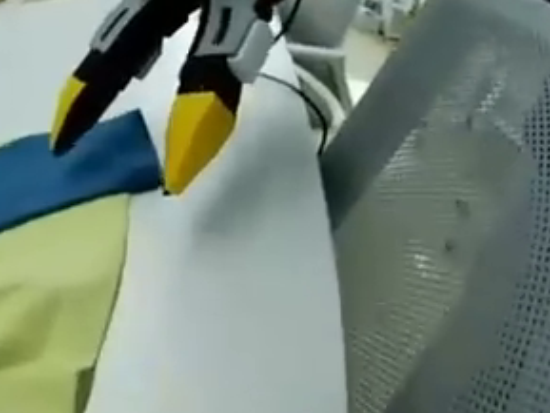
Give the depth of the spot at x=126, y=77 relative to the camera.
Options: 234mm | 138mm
234mm

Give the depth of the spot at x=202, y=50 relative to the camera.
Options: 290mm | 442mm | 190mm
190mm

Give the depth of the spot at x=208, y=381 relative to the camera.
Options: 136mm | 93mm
136mm

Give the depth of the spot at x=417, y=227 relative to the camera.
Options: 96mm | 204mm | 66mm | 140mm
204mm

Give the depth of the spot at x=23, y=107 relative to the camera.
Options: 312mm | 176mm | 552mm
312mm

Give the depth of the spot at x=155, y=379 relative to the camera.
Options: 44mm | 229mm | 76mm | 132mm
132mm

